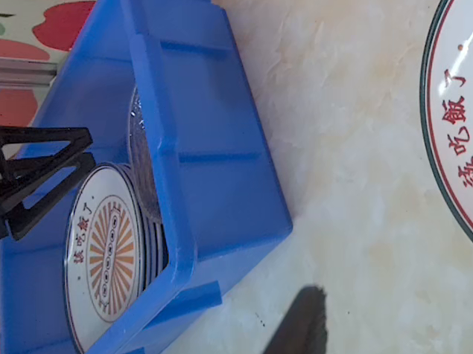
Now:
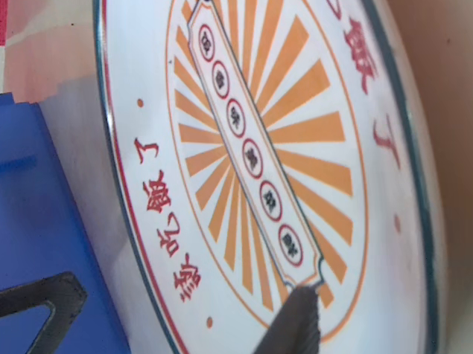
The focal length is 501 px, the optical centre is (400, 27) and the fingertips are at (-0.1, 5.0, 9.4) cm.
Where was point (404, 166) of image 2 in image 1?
out of view
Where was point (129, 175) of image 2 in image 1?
[433, 92]
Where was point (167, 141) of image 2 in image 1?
out of view
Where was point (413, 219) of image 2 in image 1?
out of view
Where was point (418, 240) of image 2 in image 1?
out of view
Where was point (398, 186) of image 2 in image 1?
out of view
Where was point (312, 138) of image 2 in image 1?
out of view
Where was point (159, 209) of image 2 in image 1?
[452, 121]
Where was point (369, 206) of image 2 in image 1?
out of view
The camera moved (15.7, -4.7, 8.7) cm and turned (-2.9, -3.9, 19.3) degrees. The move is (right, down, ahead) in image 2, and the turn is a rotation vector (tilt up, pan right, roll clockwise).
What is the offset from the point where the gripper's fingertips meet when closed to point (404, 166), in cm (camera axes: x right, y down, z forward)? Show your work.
Same point in image 1: out of view, so can't triangulate
Depth ≈ 8.9 cm
Right of the camera ≈ 0.1 cm
Down from the camera ≈ 2.3 cm
From the fingertips = (right, down, depth) - fingertips = (0.1, 2.3, 8.9) - (-0.1, 5.0, 9.4) = (0.2, -2.7, -0.5) cm
Between the fingers? no
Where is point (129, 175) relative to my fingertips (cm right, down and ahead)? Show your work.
Same point in image 1: (433, 92)
Lens distortion: small
Without the rotation = (433, 92) rotated by (2.9, 3.9, -19.3) degrees = (482, 47)
Parallax in x = 482 - 129 = 353 px
Pixels from centre = 482 - 400 = 82 px
Depth = (focal length · move right - pixels from centre · move ahead) / parallax = (501 · 15.7 - 82 · 8.7) / 353 = (7865.7 - 713.4) / 353 = 7152.3 / 353 = 20.3 cm
Right of the camera ≈ -11.0 cm
Down from the camera ≈ 5.7 cm
From the fingertips = (right, down, depth) - fingertips = (-11.0, 5.7, 20.3) - (-0.1, 5.0, 9.4) = (-10.9, 0.7, 10.9) cm
Between the fingers? no
